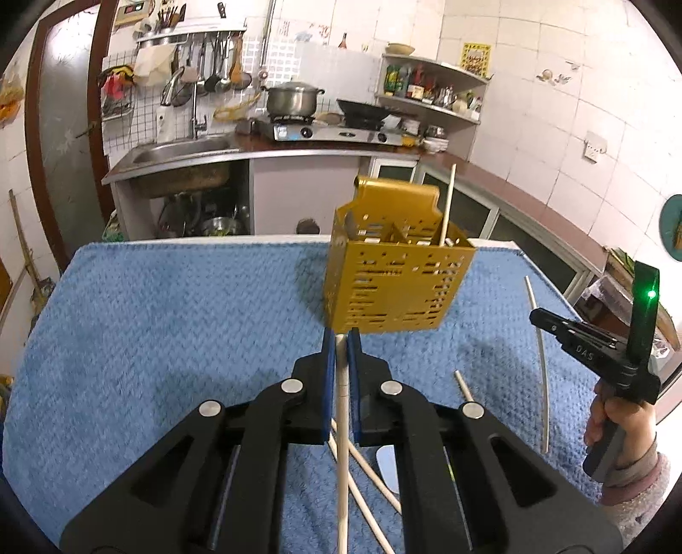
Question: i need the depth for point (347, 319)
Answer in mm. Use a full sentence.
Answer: Point (347, 319) has a depth from the camera of 300 mm.

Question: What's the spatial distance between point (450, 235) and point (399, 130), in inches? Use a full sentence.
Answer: From point (450, 235) to point (399, 130) it is 61.6 in.

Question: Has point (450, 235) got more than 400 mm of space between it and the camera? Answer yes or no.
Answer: no

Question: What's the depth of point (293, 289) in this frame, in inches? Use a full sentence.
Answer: The z-distance from the camera to point (293, 289) is 14.3 in.

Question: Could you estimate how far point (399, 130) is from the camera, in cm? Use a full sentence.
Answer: The camera is separated from point (399, 130) by 156.2 cm.

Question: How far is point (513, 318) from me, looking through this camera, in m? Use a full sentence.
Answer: The estimated depth of point (513, 318) from the camera is 0.378 m.

